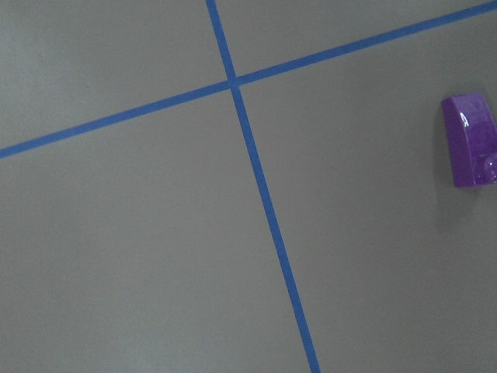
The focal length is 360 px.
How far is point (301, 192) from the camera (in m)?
0.40
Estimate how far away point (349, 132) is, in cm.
39.5
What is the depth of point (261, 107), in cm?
40.0
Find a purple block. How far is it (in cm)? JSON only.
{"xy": [470, 124], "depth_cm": 36.3}
